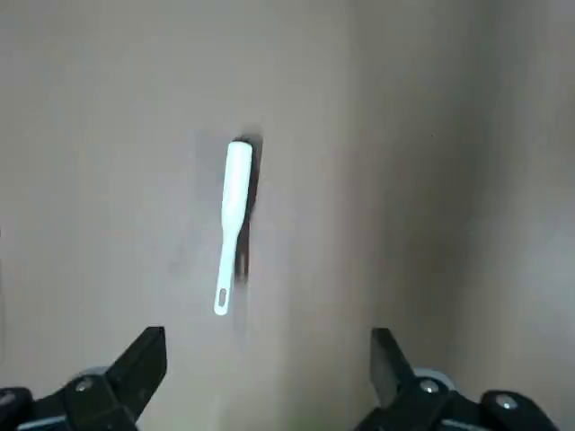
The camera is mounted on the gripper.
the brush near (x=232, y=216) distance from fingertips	0.427 m
